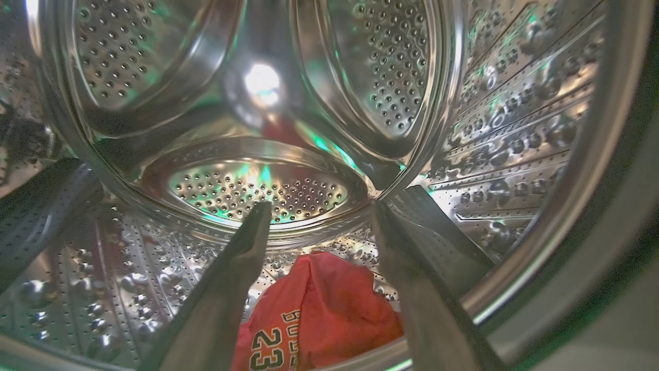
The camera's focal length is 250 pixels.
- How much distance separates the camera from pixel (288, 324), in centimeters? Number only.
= 22.5
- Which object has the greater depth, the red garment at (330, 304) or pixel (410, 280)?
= red garment at (330, 304)
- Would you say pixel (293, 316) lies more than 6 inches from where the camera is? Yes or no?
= Yes
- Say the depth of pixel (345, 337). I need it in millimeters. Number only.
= 206
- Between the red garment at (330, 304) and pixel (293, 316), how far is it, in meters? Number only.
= 0.035
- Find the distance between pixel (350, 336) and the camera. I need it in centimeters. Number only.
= 20.6
